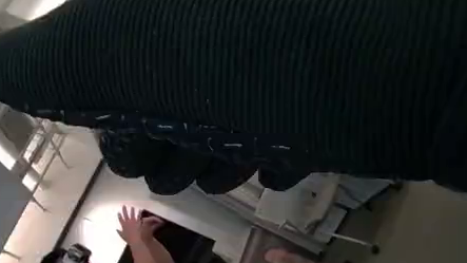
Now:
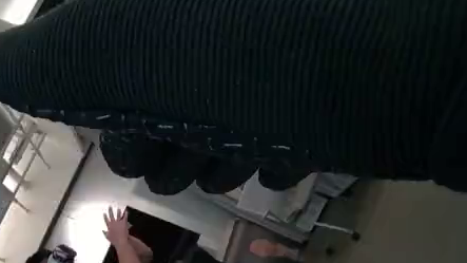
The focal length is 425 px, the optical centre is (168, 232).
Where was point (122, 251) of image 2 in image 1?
[137, 251]
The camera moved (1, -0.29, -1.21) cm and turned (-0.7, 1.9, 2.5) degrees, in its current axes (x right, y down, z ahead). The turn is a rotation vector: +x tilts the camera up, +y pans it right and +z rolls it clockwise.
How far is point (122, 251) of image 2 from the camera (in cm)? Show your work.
Same point in image 1: (137, 251)
Lens distortion: small
Corrected for the turn = (137, 251) rotated by (0.7, -1.9, -2.5) degrees = (124, 247)
Parallax in y = 247 - 251 = -4 px, too small to triangulate
Depth ~ 144.4 cm
